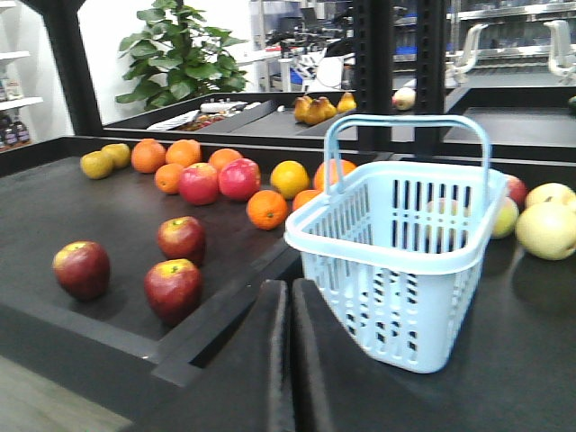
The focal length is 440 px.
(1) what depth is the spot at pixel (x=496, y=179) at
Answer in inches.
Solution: 22.4 in
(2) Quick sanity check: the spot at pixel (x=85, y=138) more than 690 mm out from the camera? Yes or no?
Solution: yes
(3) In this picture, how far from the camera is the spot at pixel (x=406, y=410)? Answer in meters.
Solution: 0.064 m
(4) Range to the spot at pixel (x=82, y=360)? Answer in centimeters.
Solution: 49.8 cm
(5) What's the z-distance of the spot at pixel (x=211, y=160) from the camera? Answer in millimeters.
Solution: 1093 mm
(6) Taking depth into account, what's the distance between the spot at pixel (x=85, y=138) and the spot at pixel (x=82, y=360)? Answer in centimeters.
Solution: 117.2 cm
